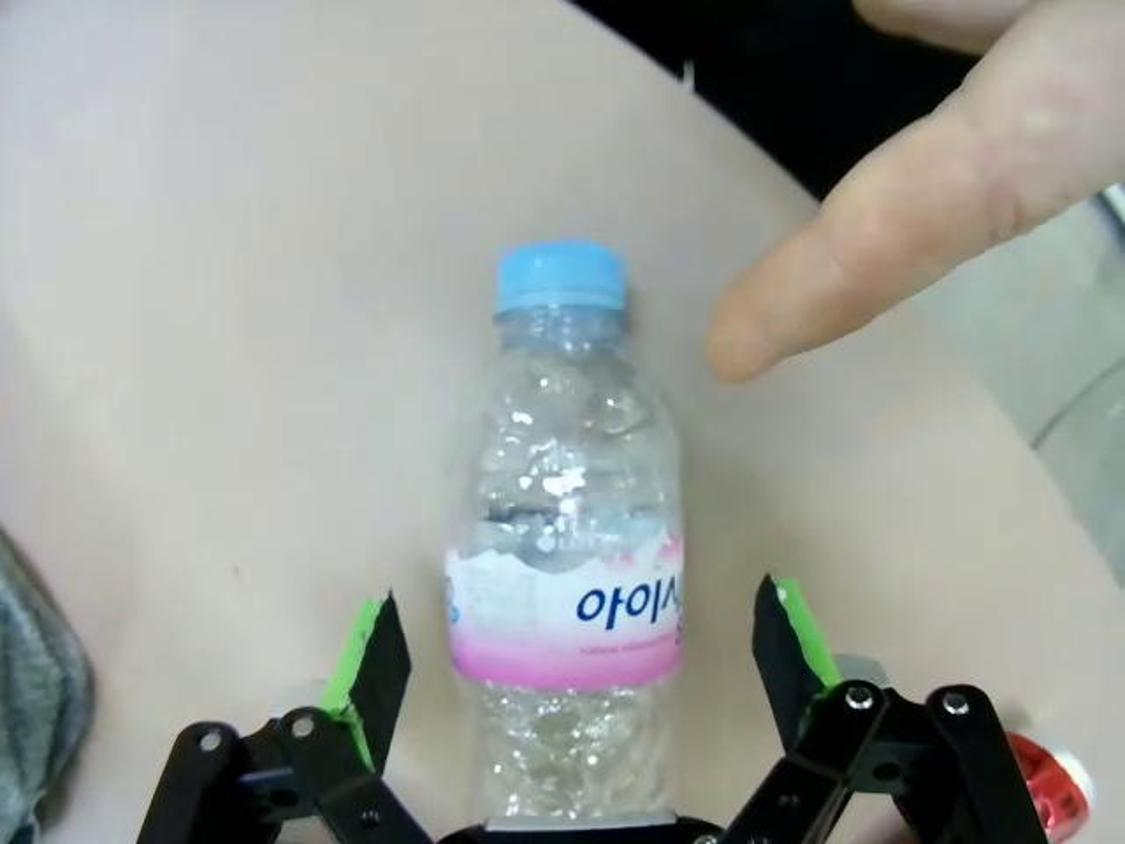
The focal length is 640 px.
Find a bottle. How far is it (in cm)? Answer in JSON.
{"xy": [565, 561], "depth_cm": 12.5}
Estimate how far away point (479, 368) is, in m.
0.177
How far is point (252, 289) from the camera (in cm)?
17.8
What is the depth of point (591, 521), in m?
0.126
